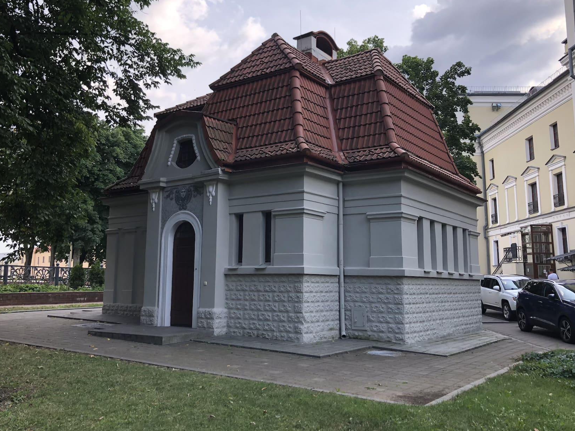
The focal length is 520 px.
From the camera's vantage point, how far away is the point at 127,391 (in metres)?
7.43

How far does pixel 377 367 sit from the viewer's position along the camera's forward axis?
1016cm

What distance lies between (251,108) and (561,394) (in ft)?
38.1

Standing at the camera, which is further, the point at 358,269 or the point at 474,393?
the point at 358,269

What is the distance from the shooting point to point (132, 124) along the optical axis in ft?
55.5

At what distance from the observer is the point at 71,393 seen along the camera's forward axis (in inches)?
291

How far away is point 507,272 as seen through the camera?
40.7 m

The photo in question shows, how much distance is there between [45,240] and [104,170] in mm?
17311

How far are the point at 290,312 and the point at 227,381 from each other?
5.52 m

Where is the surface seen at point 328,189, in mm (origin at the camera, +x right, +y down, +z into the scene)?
(1169, -755, 14739)

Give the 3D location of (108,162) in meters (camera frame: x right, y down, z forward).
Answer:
(-12.84, -3.80, 36.86)

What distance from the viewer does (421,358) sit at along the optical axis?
38.3 feet

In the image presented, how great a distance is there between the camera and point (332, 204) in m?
14.9

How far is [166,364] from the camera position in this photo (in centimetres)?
978

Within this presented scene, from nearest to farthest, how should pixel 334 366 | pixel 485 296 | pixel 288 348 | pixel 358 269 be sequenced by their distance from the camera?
1. pixel 334 366
2. pixel 288 348
3. pixel 358 269
4. pixel 485 296

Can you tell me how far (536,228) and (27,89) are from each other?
1336 inches

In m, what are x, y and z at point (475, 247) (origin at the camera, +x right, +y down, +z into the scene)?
(7.09, 1.19, 19.44)

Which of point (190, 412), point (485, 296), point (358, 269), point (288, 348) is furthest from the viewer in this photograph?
point (485, 296)

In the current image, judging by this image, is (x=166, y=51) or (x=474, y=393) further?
(x=166, y=51)

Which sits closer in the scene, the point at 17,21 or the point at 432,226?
the point at 17,21

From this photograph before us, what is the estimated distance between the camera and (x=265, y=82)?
1627 centimetres

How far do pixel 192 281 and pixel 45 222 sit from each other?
5.50 meters

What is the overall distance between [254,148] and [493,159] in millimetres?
36687
